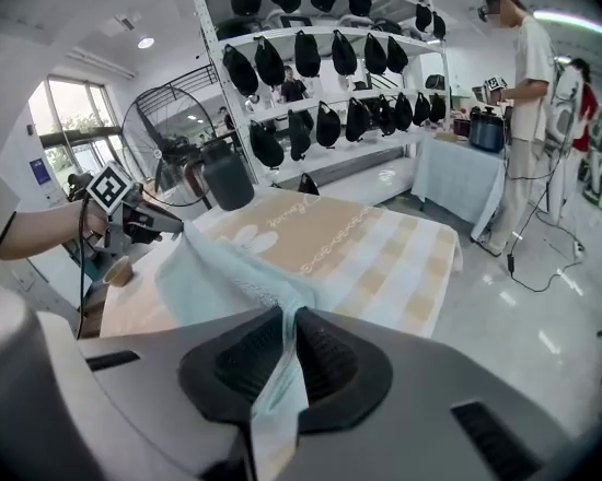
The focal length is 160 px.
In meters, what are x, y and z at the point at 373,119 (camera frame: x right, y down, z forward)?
(0.500, -0.795, 0.890)

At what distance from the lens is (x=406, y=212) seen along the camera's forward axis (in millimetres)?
1351

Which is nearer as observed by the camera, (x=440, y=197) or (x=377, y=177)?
(x=440, y=197)

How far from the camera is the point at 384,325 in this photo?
17.8cm

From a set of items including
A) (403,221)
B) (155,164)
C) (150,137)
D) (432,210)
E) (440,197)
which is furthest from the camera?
(432,210)

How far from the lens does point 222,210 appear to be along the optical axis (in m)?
0.532

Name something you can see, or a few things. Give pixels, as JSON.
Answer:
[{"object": "towel", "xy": [217, 267]}]

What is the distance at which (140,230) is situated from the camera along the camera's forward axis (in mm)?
247

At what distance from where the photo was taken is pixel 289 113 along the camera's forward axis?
0.717 m

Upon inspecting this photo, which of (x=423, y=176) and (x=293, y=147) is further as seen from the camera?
(x=423, y=176)

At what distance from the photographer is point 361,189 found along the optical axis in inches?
59.86

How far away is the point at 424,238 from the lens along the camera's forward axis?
0.823 ft

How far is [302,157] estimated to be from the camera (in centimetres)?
90.1

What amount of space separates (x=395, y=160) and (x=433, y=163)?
1.042 meters

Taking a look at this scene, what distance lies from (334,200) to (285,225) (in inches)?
5.62

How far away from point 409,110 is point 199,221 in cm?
149.6

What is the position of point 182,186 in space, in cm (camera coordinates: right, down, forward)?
(-81.4, -36.0, 93.3)

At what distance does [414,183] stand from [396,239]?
52.59 inches
